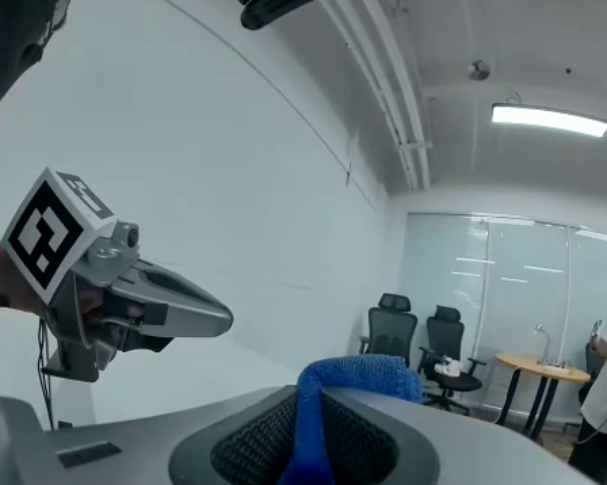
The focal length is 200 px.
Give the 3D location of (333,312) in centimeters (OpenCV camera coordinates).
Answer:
(25.6, 58.4, 164.4)

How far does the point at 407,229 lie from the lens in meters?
2.63

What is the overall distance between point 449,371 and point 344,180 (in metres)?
2.16

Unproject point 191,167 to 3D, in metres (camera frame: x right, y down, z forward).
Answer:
(-0.440, -0.310, 0.773)

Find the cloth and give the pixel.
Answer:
(332,377)

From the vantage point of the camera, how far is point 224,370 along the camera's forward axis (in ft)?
2.67

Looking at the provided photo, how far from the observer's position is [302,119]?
4.352 ft

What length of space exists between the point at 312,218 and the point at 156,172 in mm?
946

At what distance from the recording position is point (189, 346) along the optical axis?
701 millimetres

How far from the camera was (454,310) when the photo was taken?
1907mm

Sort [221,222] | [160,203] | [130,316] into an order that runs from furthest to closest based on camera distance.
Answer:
1. [221,222]
2. [160,203]
3. [130,316]

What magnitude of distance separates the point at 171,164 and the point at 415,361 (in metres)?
2.90

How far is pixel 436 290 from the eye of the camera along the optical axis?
2.21 m

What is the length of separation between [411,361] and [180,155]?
290.4 cm

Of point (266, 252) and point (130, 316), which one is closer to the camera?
point (130, 316)

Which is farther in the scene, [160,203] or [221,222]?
[221,222]

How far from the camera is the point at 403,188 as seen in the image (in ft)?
9.21

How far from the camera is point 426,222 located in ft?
8.27
